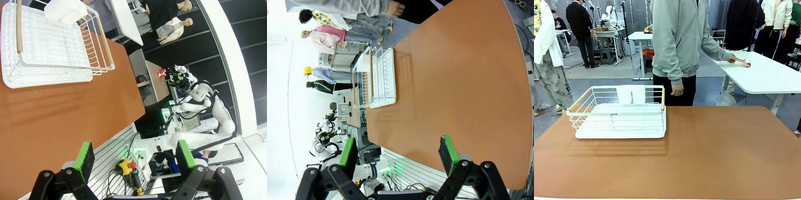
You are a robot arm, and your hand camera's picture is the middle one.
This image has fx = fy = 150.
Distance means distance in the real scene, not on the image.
Could you work out the distance between pixel 270,115 and pixel 505,13? 17.6ft
Could you work out the distance between pixel 280,43 and pixel 286,39? 0.8ft
Could you work out the distance between pixel 486,14 and pixel 275,117? 17.2ft
camera to pixel 486,14 distance pls 1.1ft
How far away from the viewer does pixel 327,32 sit? 7.7ft
